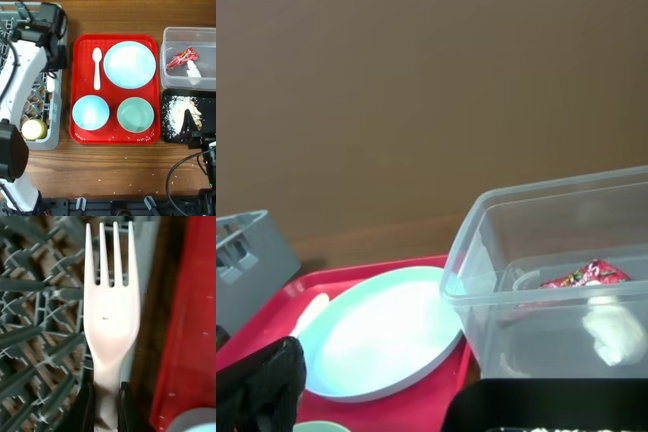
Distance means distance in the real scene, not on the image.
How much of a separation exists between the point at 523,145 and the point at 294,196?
41.0 cm

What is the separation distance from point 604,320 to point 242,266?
0.480 metres

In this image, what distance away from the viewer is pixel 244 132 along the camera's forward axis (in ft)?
2.266

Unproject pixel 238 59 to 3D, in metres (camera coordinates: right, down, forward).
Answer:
(-0.289, -0.237, 0.634)

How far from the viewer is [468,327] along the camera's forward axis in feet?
0.902

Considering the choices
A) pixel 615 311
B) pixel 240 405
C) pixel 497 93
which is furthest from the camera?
pixel 497 93

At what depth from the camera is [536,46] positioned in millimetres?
506

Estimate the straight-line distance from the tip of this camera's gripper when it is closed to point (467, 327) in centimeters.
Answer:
18.9

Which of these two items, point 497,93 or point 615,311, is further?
point 497,93

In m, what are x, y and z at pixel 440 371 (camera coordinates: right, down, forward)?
(0.009, 0.136, 0.342)

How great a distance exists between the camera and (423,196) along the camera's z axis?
2.149 feet

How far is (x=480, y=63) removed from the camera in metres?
0.537

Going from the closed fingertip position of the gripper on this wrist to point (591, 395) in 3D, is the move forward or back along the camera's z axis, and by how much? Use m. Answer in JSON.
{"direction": "forward", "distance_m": 0.142}

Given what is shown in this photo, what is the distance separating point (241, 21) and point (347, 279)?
405mm

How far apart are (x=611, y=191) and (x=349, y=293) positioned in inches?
12.49

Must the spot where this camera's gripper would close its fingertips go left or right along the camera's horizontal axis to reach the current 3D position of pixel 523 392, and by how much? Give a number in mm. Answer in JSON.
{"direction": "right", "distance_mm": 48}

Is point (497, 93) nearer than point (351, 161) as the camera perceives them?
Yes

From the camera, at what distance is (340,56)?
58.8 centimetres

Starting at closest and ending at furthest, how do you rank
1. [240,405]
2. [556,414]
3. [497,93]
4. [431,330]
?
[240,405] → [556,414] → [431,330] → [497,93]

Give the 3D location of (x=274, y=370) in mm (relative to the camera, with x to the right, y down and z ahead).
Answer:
(-33, 33, 88)

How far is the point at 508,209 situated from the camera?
40.1cm

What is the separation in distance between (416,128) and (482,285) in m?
0.325

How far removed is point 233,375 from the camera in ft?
0.254

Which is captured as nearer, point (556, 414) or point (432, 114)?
point (556, 414)

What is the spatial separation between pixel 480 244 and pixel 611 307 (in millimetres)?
159

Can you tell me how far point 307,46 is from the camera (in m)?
0.594

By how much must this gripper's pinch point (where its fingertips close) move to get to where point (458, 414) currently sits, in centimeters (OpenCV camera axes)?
(0.4, 9.8, 16.6)
